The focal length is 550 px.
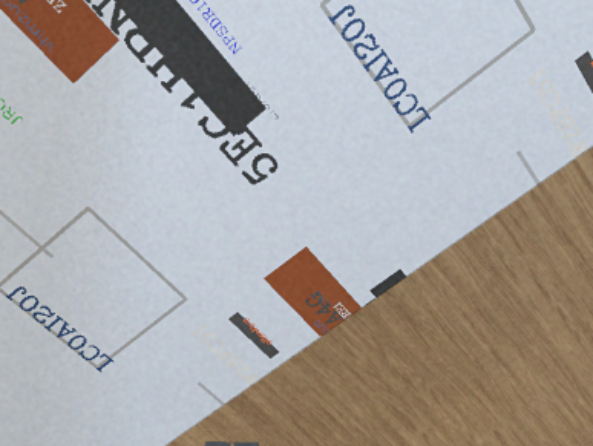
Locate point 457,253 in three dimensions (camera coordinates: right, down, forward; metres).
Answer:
(0.375, 0.072, 1.294)

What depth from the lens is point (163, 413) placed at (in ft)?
0.85

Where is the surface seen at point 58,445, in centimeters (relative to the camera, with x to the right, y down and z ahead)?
(-11.5, 10.8, 26.1)

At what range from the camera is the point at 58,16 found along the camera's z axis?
186 mm

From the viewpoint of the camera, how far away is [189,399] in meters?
0.26

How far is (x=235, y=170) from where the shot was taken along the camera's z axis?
0.701ft

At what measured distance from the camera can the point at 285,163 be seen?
0.21 m

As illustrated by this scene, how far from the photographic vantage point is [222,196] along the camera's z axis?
217 millimetres

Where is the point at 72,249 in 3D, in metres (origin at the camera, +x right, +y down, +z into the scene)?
(-0.091, 0.011, 0.221)

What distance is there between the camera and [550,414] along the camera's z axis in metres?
1.52

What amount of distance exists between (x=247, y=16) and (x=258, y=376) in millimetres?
156

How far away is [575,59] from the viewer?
208 mm

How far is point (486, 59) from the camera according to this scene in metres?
0.20
